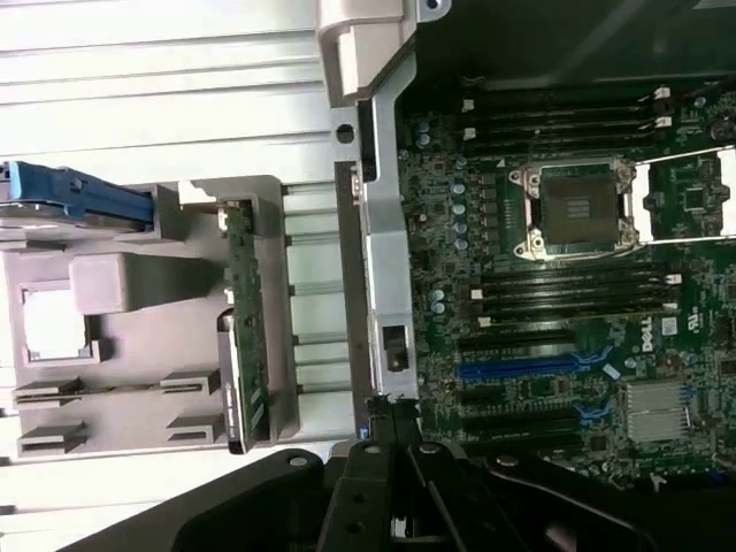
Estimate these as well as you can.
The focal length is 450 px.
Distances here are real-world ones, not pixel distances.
distance between pixel column 286, row 268 and pixel column 51, row 158	20.6 cm
closer to camera (pixel column 51, row 158 vs pixel column 77, row 258)	pixel column 77, row 258
pixel column 155, row 369 depth value	35.3 cm
point-to-point distance pixel column 216, row 165–pixel column 155, row 369	16.7 cm
nearest pick (pixel column 216, row 165, pixel column 392, row 101)	pixel column 392, row 101
relative depth pixel column 286, row 268 wrt pixel column 382, row 175	15.2 cm
